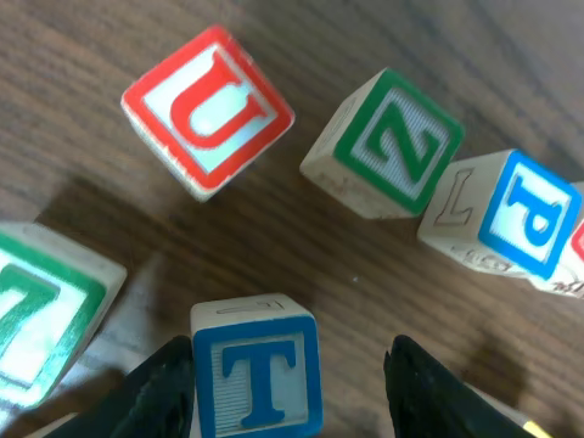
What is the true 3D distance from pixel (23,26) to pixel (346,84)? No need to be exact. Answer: They're about 4 inches apart.
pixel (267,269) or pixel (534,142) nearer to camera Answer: That would be pixel (267,269).
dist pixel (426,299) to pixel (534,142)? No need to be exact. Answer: Best guess: 3 inches.
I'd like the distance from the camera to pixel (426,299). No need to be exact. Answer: I'd estimate 6 inches.
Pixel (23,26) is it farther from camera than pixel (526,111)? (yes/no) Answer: No
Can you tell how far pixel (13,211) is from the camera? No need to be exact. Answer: Around 4 inches.
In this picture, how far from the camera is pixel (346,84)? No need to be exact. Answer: The depth is 5 inches.
